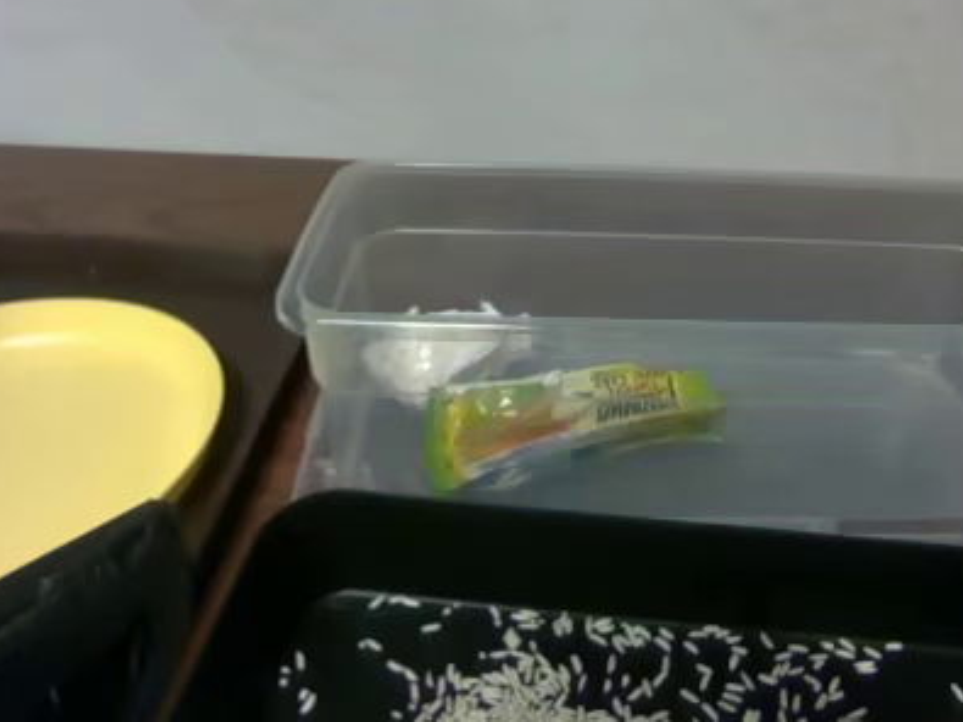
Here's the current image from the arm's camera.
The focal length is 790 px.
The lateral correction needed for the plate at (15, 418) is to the left.
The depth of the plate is 340 millimetres.
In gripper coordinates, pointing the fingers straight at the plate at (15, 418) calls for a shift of 239 millimetres left and 125 millimetres down.
